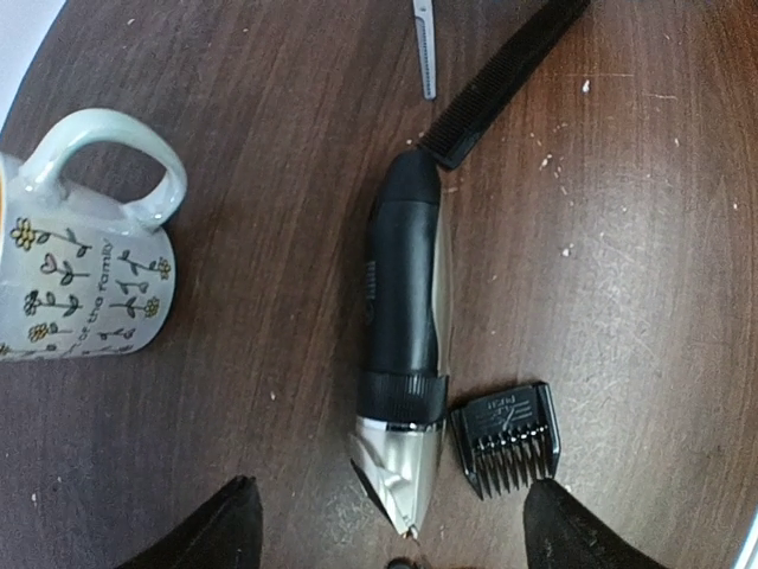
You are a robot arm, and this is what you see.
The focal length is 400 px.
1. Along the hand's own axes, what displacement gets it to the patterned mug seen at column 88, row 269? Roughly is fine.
Left by 13 centimeters, up by 4 centimeters, forward by 6 centimeters
